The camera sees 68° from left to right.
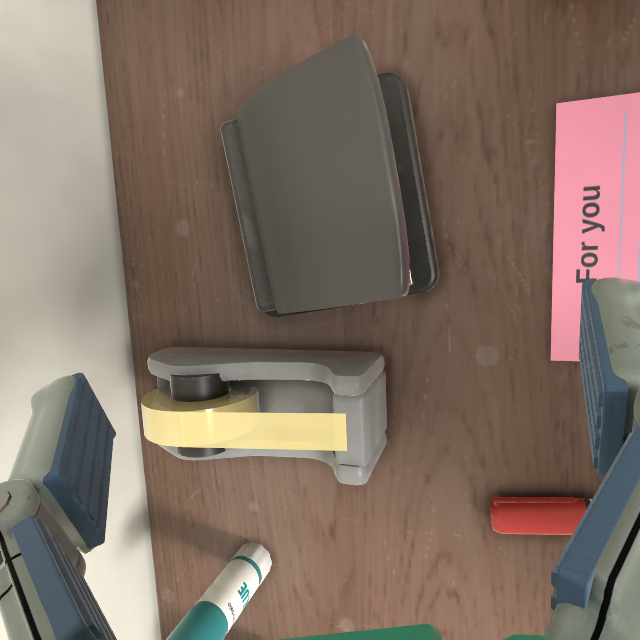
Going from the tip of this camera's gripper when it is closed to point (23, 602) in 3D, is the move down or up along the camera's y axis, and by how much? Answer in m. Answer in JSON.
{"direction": "down", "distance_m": 0.029}

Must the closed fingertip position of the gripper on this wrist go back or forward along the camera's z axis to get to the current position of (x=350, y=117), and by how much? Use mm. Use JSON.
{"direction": "forward", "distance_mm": 69}

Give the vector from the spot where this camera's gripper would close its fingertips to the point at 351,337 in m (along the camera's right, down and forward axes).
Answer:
(0.017, -0.001, 0.158)

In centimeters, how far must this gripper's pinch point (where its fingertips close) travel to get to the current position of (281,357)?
14.9

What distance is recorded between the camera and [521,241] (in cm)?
24.6

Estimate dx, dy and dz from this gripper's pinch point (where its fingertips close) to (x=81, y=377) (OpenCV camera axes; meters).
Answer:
(-0.065, 0.004, 0.000)

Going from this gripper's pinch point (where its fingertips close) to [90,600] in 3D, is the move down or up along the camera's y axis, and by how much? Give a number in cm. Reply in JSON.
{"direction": "down", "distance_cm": 3.6}

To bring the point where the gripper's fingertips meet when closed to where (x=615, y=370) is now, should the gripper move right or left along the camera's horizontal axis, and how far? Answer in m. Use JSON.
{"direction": "right", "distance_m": 0.050}

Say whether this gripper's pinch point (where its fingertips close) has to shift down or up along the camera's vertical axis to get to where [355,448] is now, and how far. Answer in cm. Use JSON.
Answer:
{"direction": "down", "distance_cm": 5.1}

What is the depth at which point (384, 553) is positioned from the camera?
298 mm

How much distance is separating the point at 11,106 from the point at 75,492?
246 millimetres

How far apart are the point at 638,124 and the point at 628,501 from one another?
8.77 inches

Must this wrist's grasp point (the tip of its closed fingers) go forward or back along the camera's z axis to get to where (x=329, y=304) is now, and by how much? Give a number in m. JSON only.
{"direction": "forward", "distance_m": 0.093}

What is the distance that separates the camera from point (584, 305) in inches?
4.25

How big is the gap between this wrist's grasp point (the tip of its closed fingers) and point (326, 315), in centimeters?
16.2

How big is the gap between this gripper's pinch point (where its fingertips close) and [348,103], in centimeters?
12.2

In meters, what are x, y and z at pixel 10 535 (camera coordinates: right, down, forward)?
(-0.053, 0.037, 0.082)

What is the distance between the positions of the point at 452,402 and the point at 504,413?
0.028m

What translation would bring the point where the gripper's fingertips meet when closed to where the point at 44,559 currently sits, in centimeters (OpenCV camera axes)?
(-4.5, 2.6, -5.1)

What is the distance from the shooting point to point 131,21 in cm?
30.2
